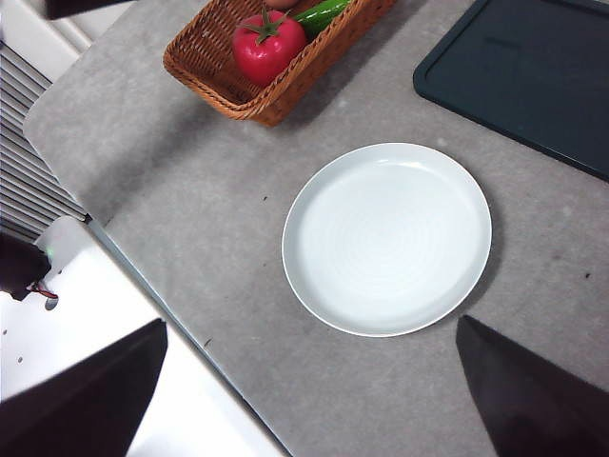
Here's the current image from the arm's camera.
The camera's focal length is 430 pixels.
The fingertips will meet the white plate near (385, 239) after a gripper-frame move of 7 cm to the right, 8 cm down and 26 cm forward.
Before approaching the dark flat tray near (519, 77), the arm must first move 20 cm to the right and 6 cm up.
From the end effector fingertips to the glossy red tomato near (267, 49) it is 40 cm.
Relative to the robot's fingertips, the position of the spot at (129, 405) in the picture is lower.
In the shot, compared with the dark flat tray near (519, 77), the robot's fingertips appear lower.
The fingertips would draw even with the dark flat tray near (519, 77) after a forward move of 33 cm.
